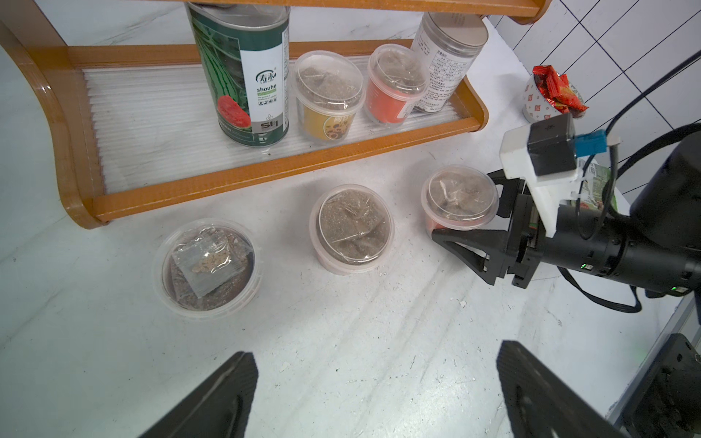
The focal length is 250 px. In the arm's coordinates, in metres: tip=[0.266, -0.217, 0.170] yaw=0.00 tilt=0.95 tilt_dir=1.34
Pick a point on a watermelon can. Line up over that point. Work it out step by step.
Watermelon can: at (242, 34)
Where the gripper would land: (308, 349)
Offset right in the image ≈ -0.080 m
Offset up in the image ≈ 0.190 m
Image right, in the arm's axes = (cos(yaw), sin(yaw)) = (cos(0.00), sin(0.00)) = (1.000, 0.000)
Image up, in the arm's axes = (-sin(yaw), cos(yaw)) = (0.000, 1.000)
Move = offset right × image right + offset up × image up = -0.080 × (1.000, 0.000) + 0.190 × (0.000, 1.000) = (-0.080, 0.190) m
New position = tip + move = (0.266, -0.217) + (-0.080, 0.190) = (0.186, -0.027) m
Distance to move = √((-0.080)² + 0.190²) = 0.206 m
Lined up already (within 0.02 m)? 0.206 ≥ 0.02, so no
